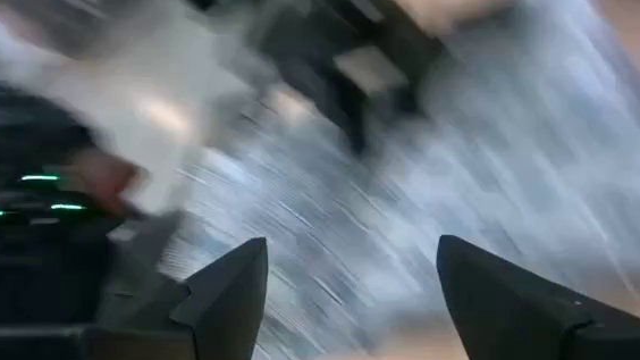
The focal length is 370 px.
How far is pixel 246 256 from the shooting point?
0.293 ft

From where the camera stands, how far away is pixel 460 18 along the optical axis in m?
0.27

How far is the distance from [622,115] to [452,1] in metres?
0.13

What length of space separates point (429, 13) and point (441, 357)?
0.22m

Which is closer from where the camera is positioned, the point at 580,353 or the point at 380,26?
the point at 580,353

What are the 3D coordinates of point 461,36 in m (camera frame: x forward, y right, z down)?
(0.280, 0.106, -0.107)

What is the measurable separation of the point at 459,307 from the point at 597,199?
0.14 metres

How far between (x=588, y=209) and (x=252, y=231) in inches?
8.67

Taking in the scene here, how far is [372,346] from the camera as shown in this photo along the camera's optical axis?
0.23 m

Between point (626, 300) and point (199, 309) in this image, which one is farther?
point (626, 300)

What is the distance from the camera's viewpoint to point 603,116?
0.668 ft

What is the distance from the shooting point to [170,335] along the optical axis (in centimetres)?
5.1

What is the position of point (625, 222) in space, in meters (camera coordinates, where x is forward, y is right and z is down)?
(0.176, 0.147, 0.020)

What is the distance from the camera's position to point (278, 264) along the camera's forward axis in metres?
0.27

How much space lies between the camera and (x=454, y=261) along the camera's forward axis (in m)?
0.09

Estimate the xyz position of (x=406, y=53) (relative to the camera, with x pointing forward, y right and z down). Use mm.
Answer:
(223, 52, -75)

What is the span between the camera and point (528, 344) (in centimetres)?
6.6

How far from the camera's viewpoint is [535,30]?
24.8 cm

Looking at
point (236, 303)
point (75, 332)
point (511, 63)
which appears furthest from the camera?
point (511, 63)

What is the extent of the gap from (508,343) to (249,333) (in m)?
0.06

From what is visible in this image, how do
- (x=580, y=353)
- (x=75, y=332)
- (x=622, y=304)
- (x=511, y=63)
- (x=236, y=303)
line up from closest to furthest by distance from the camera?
(x=75, y=332) < (x=580, y=353) < (x=236, y=303) < (x=622, y=304) < (x=511, y=63)

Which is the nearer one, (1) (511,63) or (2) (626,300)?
(2) (626,300)
